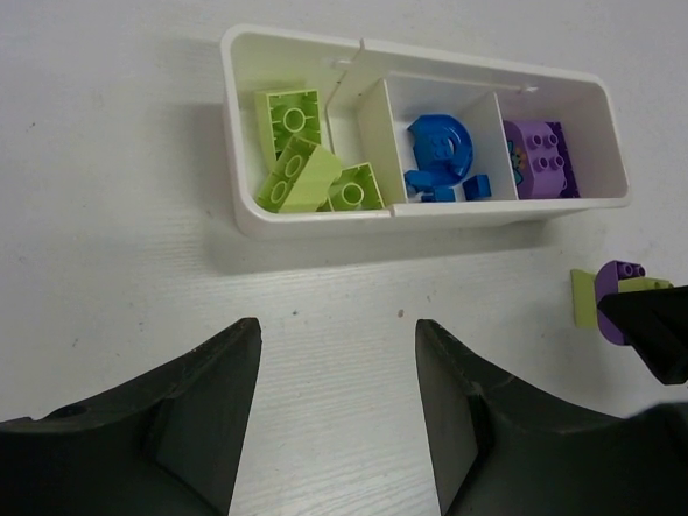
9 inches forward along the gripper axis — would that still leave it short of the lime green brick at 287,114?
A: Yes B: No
B
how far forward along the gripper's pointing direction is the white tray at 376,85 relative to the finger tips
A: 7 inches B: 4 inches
A
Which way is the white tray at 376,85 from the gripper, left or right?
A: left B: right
B
